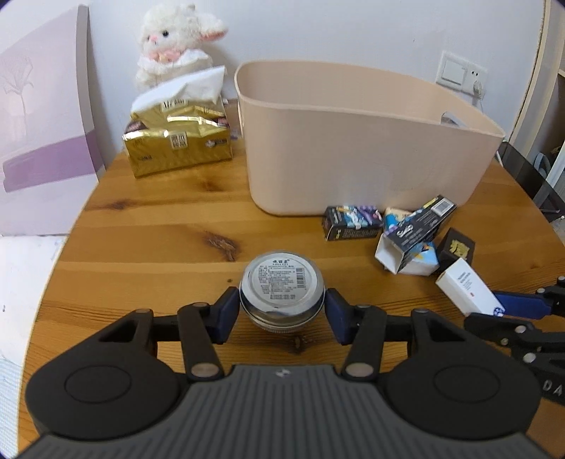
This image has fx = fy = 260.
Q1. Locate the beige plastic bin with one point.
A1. (353,141)

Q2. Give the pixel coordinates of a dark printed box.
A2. (353,222)

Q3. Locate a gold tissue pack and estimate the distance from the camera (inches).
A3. (177,141), 11.3 inches

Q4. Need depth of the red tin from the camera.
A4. Not in this picture.

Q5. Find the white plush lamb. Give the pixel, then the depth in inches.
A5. (177,46), 12.7 inches

